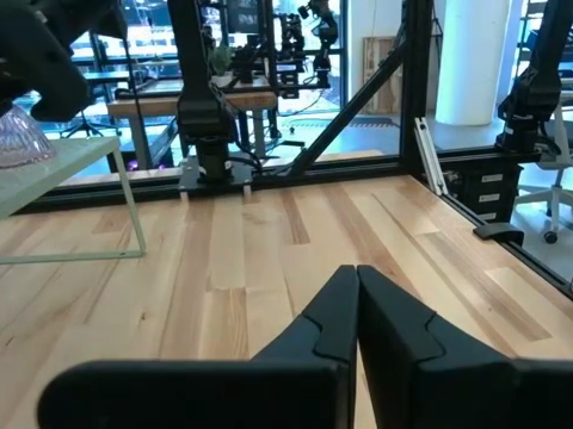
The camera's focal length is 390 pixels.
Operator: How distant is the surface at x=257, y=129 from the surface at x=28, y=265 (millimetres)?
Robot: around 1796 mm
Operator: Ranking the surface at x=141, y=329 and the surface at x=485, y=179 by distance from the camera, which comes out farther?
Robot: the surface at x=485, y=179
Operator: Nearer to camera: the surface at x=494, y=45, or the surface at x=230, y=223?
Robot: the surface at x=230, y=223
Operator: Quick one: the surface at x=257, y=129 or the surface at x=28, y=265, which is farther out from the camera?
Robot: the surface at x=257, y=129
Operator: How far do you reckon the surface at x=494, y=45 is from the surface at x=343, y=218 (millimetres)?
Robot: around 4358 mm
Operator: What's the depth of the surface at x=343, y=218 in this frame (millimetres)?
Robot: around 583 mm
